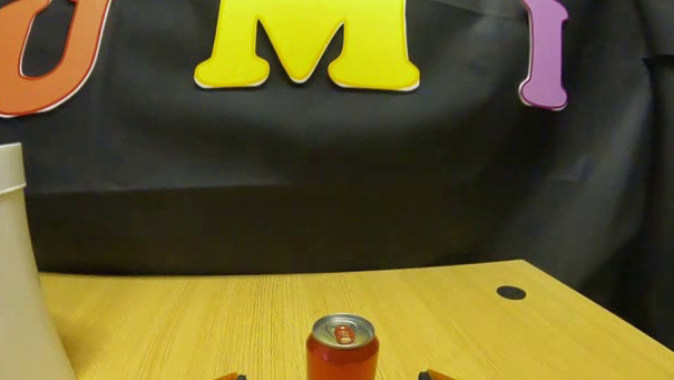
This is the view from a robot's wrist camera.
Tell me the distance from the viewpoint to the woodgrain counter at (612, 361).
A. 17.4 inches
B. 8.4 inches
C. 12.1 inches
C

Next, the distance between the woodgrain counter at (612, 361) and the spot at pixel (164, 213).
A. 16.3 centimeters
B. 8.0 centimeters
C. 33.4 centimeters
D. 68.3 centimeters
D

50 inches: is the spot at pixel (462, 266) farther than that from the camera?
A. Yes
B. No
B

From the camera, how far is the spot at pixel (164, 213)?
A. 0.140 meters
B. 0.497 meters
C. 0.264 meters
B

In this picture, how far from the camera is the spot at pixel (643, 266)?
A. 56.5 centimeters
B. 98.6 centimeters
A

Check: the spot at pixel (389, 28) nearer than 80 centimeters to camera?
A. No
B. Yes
B

